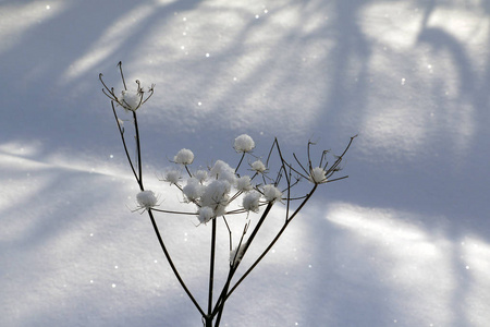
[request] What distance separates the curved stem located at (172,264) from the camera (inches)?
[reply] Its depth is about 26.9 inches.
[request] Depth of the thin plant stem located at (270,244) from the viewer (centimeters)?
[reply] Looks like 70.9 centimeters.
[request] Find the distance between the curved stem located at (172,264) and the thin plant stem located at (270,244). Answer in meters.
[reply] ~0.081 meters
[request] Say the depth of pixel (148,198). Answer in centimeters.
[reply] About 67.2 centimeters.
